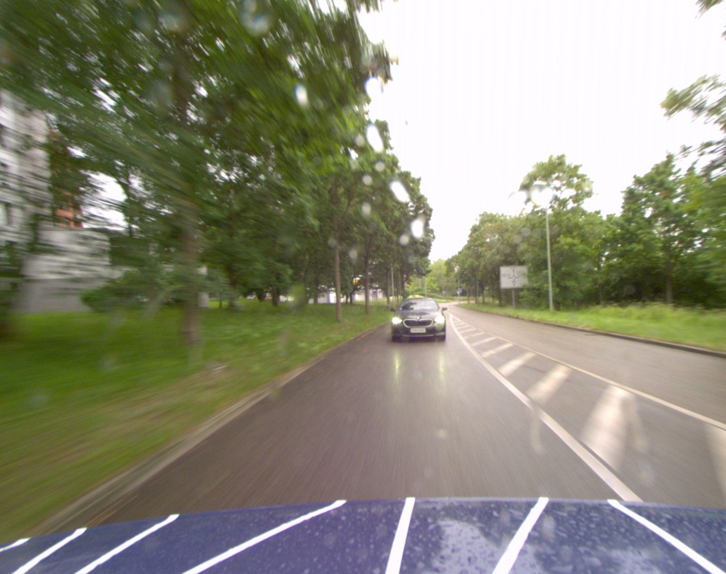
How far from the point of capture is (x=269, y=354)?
32.0 feet

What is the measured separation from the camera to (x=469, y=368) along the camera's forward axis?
8.31m

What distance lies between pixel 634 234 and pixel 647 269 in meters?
8.61

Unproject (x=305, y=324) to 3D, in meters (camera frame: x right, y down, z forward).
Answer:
(-2.24, 1.59, 16.95)

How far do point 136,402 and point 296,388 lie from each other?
263cm

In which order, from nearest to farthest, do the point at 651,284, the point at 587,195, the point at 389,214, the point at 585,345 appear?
the point at 585,345
the point at 389,214
the point at 587,195
the point at 651,284

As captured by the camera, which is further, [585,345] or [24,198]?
[585,345]

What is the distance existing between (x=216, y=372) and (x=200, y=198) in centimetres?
296

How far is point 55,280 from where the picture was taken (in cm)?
581

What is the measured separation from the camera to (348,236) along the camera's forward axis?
863 inches

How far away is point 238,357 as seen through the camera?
9010 mm

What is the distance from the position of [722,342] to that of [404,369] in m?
8.27

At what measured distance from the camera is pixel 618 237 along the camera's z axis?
92.7ft

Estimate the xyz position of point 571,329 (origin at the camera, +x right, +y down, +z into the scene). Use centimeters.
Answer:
(892, 180, 1568)

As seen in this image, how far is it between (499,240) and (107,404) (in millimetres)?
38000

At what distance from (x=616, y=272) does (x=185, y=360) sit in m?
31.7

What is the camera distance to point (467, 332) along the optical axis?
16018mm

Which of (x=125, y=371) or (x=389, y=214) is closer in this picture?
(x=125, y=371)

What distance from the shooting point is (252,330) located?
13239 millimetres

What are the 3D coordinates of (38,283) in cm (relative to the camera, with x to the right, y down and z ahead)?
(-424, -3, 585)

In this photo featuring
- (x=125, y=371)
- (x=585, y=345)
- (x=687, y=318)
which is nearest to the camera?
(x=125, y=371)

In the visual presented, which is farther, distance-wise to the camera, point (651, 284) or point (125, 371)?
point (651, 284)

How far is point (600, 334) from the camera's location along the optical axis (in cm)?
1363
